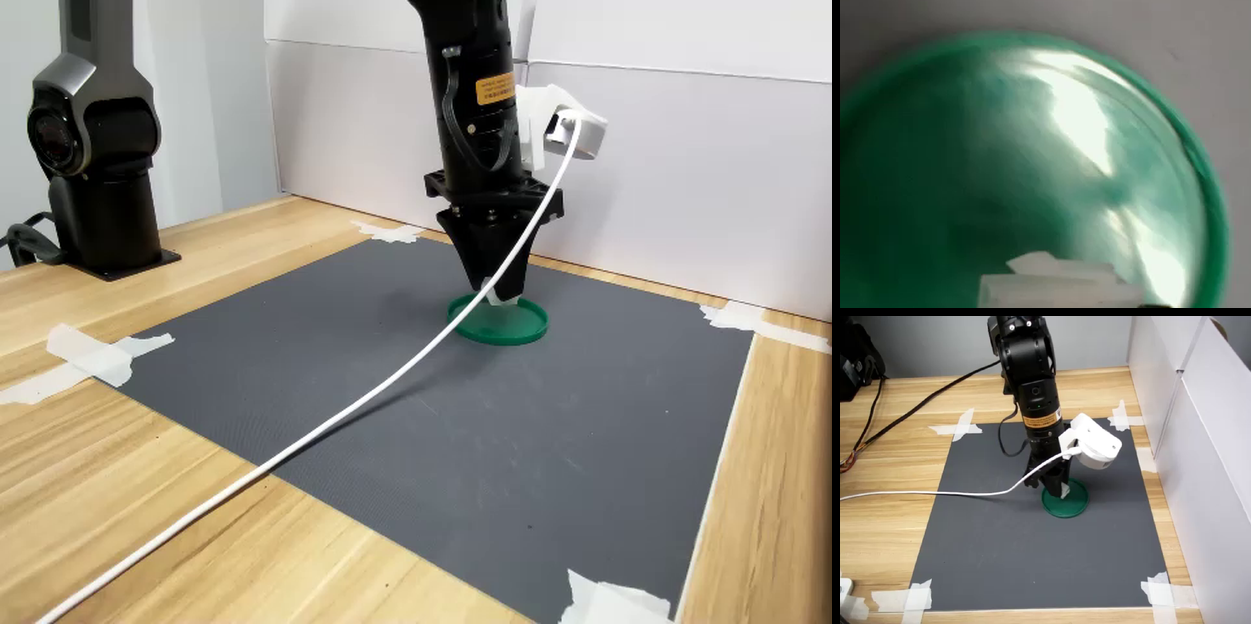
Operator: From where this photo was taken, how far away is the lid at <929, 191>?
Robot: 5.7 in
Operator: Looking at this photo, what's the depth of point <1114, 121>?
Robot: 5.7 in
Operator: Estimate the true distance between point <1114, 121> and point <1099, 259>.
Robot: 1.2 in
Operator: Between point <968, 45> and the lid at <929, 191>, how far is it?
Robot: 1.2 in
Operator: Let me know the depth of point <922, 181>.
Robot: 5.7 in
Operator: What's the depth to point <902, 249>?
Robot: 5.8 in
Operator: How far is it from point <1220, 252> over to point <896, 50>?
Robot: 3.1 in
